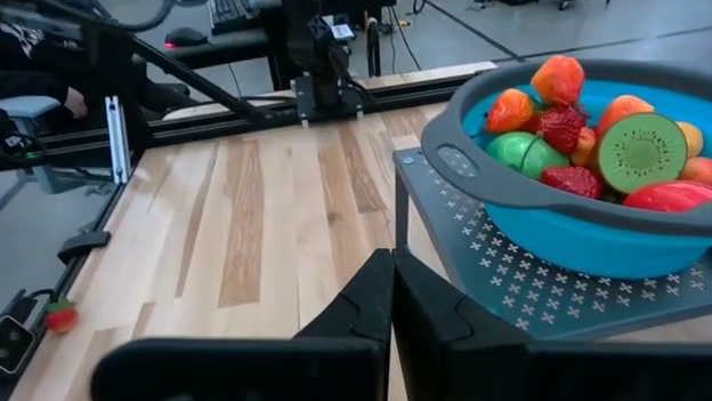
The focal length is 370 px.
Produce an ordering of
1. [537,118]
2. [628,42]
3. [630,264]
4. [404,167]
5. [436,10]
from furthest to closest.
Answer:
[436,10] → [628,42] → [404,167] → [537,118] → [630,264]

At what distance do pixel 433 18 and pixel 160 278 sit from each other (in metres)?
4.632

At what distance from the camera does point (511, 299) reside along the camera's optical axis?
227 millimetres

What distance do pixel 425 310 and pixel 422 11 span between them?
17.171ft

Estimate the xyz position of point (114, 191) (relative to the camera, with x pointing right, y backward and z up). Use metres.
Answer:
(-0.394, -0.601, 0.015)

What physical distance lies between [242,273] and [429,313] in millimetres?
410

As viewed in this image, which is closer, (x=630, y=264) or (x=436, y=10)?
(x=630, y=264)

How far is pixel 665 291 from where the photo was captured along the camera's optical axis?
0.221 meters

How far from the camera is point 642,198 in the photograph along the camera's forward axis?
203 mm

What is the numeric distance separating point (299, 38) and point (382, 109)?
8.26 inches

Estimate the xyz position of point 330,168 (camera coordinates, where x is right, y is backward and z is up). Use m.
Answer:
(-0.042, -0.600, 0.052)

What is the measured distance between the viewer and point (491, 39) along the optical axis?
11.863 ft

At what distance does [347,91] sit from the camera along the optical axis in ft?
2.376

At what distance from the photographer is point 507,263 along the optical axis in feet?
0.818

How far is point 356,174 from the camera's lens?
1.911ft

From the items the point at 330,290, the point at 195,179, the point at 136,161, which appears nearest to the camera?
the point at 330,290

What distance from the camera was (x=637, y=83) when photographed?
0.281 metres

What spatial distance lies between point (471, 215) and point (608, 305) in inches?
4.16

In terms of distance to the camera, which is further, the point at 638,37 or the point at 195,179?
the point at 638,37

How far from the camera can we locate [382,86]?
827 millimetres

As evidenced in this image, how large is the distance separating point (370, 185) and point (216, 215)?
228mm

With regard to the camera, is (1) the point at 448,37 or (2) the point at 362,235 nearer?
(2) the point at 362,235

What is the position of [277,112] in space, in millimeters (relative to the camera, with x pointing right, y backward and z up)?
(-152, -723, 171)
